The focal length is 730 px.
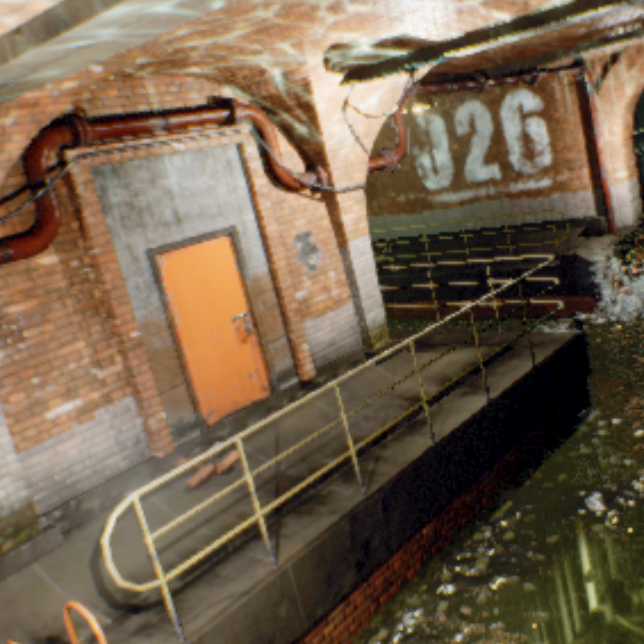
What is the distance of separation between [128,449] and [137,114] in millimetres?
3651

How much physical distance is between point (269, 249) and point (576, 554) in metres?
6.56

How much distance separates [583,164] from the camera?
1719 centimetres

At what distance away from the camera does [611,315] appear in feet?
50.8

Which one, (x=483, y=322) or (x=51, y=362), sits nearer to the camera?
(x=51, y=362)

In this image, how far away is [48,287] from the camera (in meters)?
7.83

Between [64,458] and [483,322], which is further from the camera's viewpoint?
[483,322]

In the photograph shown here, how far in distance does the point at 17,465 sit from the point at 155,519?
4.70ft

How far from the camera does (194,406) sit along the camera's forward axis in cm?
882

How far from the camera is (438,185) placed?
20488mm

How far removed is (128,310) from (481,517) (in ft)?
15.8

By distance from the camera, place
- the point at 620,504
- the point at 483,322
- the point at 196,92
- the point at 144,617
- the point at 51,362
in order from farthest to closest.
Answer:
the point at 483,322 → the point at 620,504 → the point at 196,92 → the point at 51,362 → the point at 144,617

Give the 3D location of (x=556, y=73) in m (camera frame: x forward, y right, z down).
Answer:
(14.92, 5.11, -5.37)

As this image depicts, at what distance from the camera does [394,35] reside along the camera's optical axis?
7.62m

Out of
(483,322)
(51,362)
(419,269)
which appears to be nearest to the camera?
(51,362)

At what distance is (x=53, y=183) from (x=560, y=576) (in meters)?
8.51

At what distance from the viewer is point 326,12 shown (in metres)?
6.74

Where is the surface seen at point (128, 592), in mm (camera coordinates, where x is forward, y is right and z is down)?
(6965, -1639, 2397)

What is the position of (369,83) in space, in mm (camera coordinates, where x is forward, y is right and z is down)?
(9443, 684, -3139)

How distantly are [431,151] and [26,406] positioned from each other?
49.4 feet

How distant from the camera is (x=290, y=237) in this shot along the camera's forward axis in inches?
393

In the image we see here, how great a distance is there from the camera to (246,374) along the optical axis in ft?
30.8

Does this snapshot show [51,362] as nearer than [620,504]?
Yes
